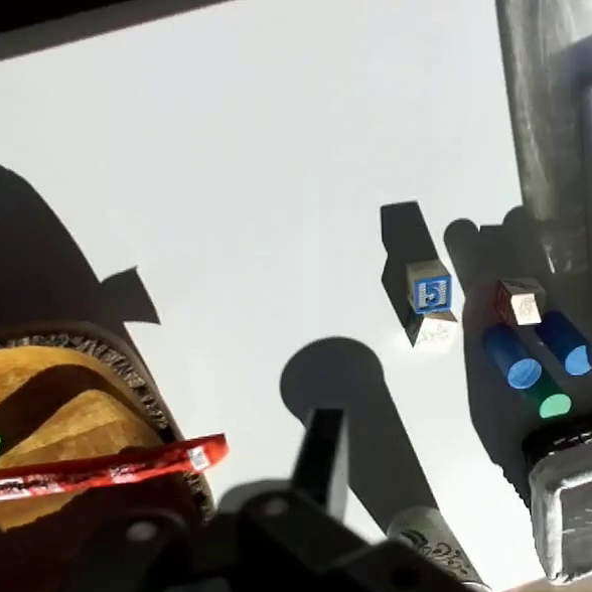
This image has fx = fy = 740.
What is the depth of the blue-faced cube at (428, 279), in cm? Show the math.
True span ≈ 3.9 cm
Edges: (425, 262), (434, 312)
Span in the image = sqrt((434 - 425)^2 + (312 - 262)^2) = 51 px
Depth = focal length * true span / span in the image = 740 * 3.9 / 51 = 56.6 cm
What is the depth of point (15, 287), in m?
0.512
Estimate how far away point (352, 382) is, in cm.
62.7
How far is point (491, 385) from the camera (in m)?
0.667
